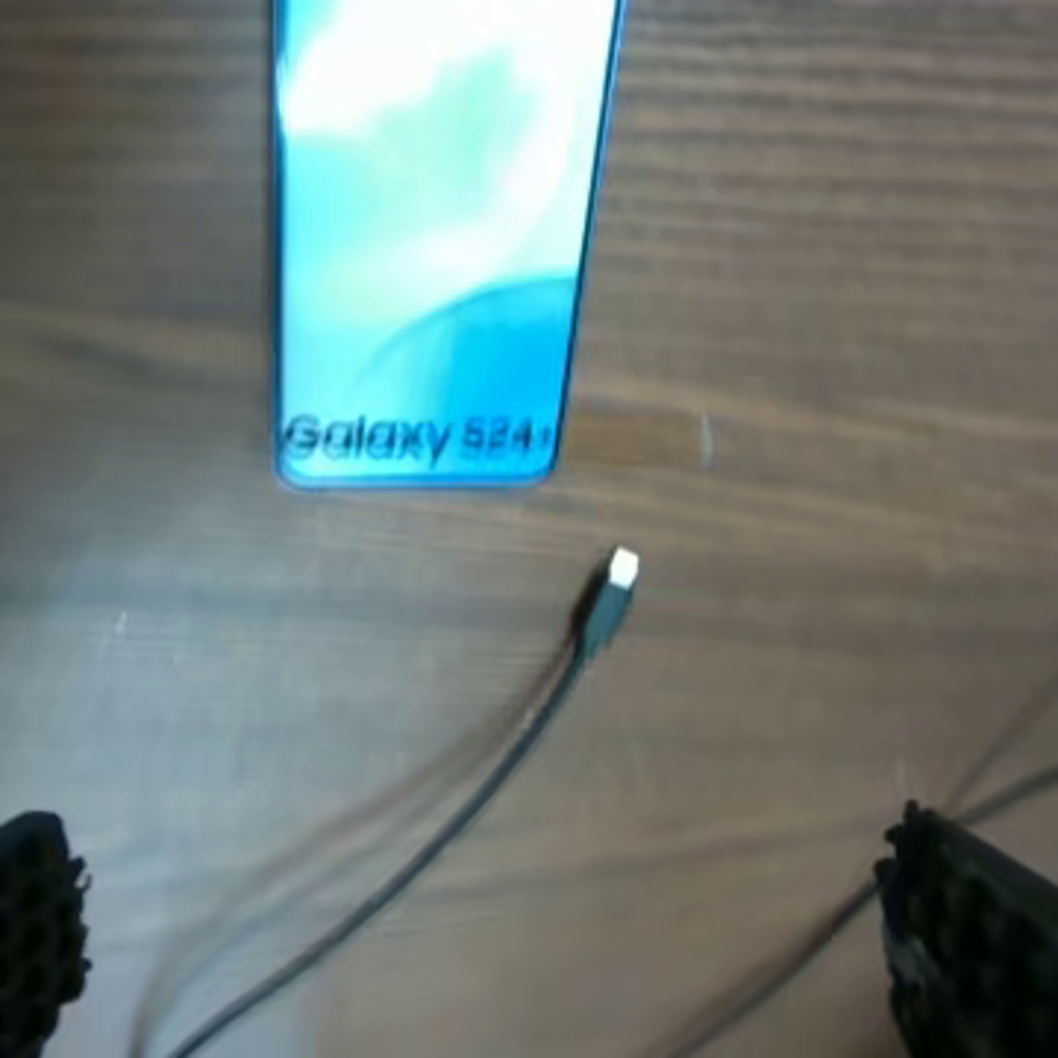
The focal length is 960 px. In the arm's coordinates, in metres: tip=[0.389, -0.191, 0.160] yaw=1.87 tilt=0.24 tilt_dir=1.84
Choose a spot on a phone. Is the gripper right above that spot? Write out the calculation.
Phone: pixel (439, 92)
Where the gripper would land: (298, 386)
Offset right in the picture ~ 0.035 m
Offset up in the picture ~ 0.065 m
Picture right, in the arm's axes = (cos(yaw), sin(yaw)) = (cos(1.87), sin(1.87)) = (-0.295, 0.956)
Picture up, in the arm's axes = (-sin(yaw), cos(yaw)) = (-0.956, -0.295)
Move = offset right * picture right + offset up * picture up = 0.035 * (-0.295, 0.956) + 0.065 * (-0.956, -0.295) = (-0.072, 0.014) m
Goal = tip + move = (0.389, -0.191) + (-0.072, 0.014) = (0.317, -0.177) m
Length of the move = sqrt((-0.072)**2 + 0.014**2) = 0.073 m
Lined up (within 0.02 m)? 0.073 >= 0.02, so no
